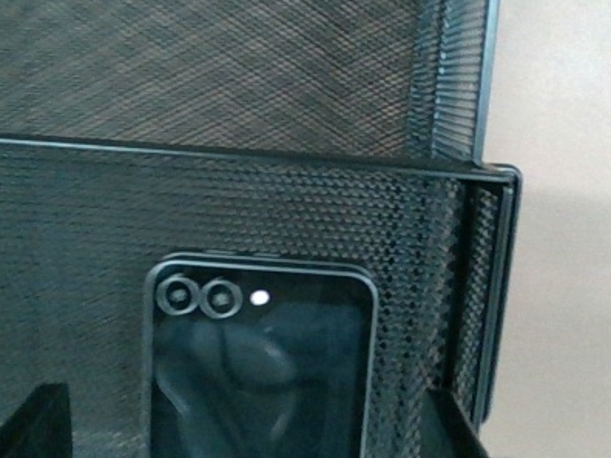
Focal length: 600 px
- Give a pixel on the folded phone, and its distance along the optical axis in cm.
= (259,383), 19.2 centimeters
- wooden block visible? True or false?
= false
- what depth is pixel (261,212) at
Use cm.
= 31.4
